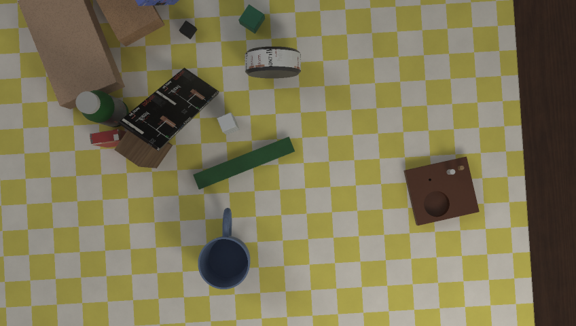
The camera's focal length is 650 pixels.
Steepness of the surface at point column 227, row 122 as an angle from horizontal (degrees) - 0°
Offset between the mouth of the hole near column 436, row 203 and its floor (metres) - 0.015 meters
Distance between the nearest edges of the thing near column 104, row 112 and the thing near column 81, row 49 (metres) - 0.009 meters
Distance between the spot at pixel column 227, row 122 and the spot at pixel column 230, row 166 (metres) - 0.085 meters
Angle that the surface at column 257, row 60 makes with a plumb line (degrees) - 59°
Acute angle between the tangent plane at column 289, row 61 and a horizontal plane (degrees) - 36°
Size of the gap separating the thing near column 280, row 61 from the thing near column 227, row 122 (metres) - 0.064 meters
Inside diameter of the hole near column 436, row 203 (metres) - 0.040 meters
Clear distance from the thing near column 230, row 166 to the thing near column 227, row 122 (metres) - 0.039 meters
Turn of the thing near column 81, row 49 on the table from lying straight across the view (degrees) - 68°
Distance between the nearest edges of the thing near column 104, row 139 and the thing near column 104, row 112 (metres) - 0.013 meters
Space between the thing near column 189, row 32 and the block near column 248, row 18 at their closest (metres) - 0.068 meters
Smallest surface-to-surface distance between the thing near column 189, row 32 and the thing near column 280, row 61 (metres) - 0.094 meters
